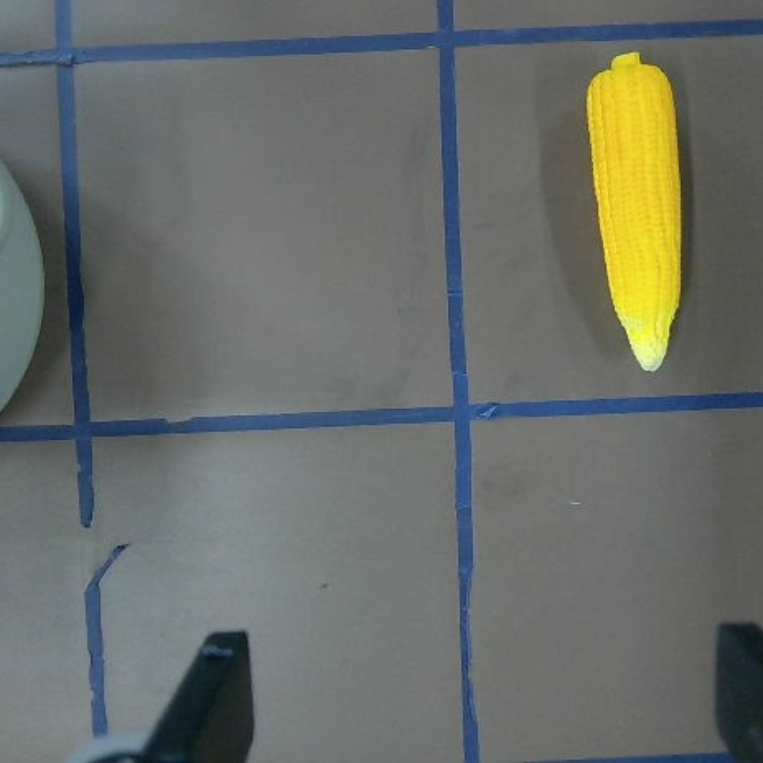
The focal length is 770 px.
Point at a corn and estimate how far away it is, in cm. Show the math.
Pixel: (628, 96)
Endpoints: (625, 55), (656, 368)
Apparent span = sqrt((656 - 625)^2 + (368 - 55)^2) = 315 px
Physical span ≈ 18.7 cm
Distance from the camera = focal length * physical span / apparent span = 770 * 18.7 / 315 = 45.7 cm
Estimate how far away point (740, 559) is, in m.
0.50
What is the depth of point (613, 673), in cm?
50.2
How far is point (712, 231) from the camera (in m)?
0.49
